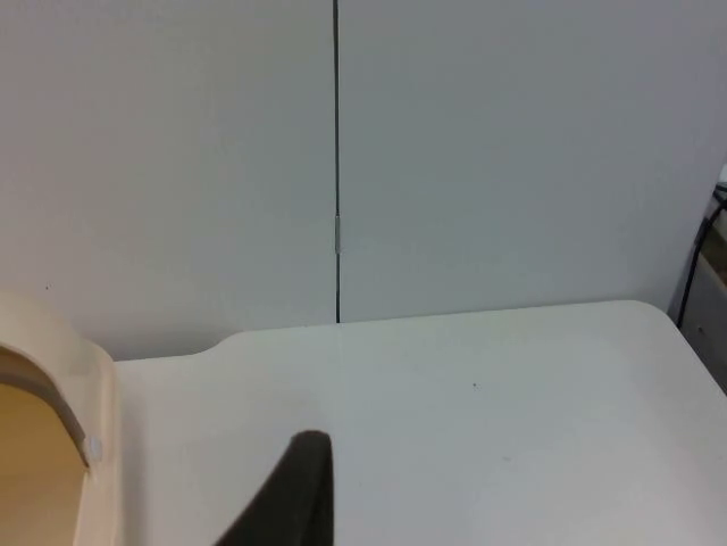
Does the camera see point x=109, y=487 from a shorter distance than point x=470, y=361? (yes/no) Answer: yes
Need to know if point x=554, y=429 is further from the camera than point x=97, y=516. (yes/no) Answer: yes
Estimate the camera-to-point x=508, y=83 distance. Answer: 61.1 cm
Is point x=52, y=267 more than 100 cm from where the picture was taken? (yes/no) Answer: no
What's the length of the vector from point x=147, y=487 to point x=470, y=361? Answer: 33.9 cm
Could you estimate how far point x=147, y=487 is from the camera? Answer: 59.9 cm
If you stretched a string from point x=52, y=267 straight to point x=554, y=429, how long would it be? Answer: 50.3 cm
